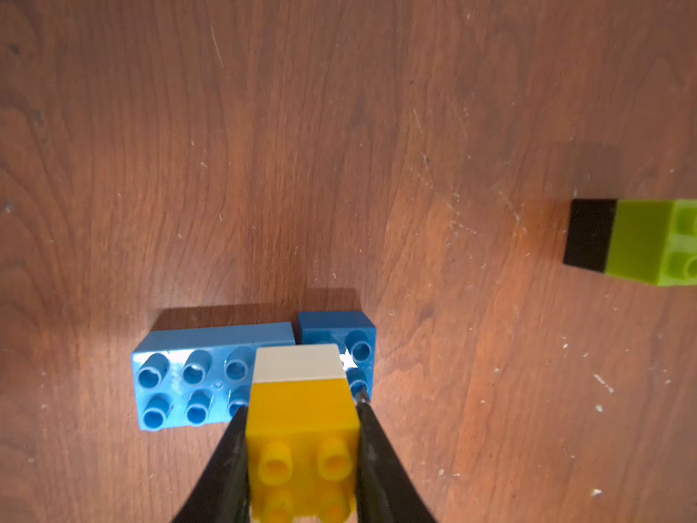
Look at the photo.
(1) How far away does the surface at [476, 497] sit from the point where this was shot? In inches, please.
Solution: Approximately 7.2 inches.
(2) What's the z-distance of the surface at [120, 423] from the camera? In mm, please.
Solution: Approximately 120 millimetres.
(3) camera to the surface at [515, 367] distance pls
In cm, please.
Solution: Approximately 17.4 centimetres.
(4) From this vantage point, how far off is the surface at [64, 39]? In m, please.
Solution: Approximately 0.093 metres.
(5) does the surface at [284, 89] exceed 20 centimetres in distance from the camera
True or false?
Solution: False.
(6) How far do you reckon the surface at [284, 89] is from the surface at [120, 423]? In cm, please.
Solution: Approximately 15.4 centimetres.
